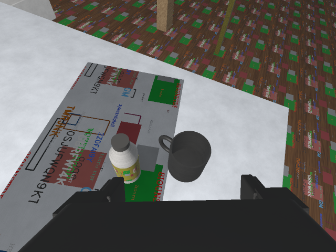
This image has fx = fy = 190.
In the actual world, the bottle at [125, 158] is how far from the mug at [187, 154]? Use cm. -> They're about 18.5 cm apart.
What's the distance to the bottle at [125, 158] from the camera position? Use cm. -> 35.8 cm, roughly.
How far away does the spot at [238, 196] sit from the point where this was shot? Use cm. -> Roughly 44.2 cm.
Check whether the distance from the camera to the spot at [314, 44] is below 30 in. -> Nope
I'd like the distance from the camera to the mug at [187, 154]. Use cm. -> About 49.2 cm.
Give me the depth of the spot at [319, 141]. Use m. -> Estimated at 1.282 m.
